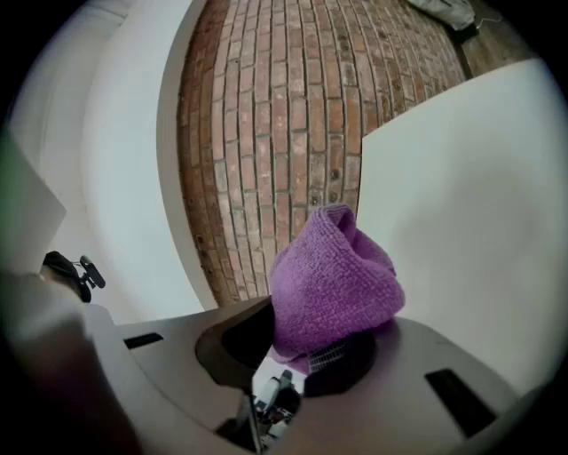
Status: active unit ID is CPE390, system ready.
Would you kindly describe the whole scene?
A gripper with dark fingertips is holding a purple cloth, seen through a wide-angle lens with dark corners. Behind it is a surface of reddish bricks, with large white surfaces on either side.
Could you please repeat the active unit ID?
CPE390
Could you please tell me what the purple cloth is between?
The gripper's dark jaws.
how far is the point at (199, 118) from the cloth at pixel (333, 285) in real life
Just about 67.7 cm.
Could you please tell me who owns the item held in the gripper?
Sorry, the photo can't show that.
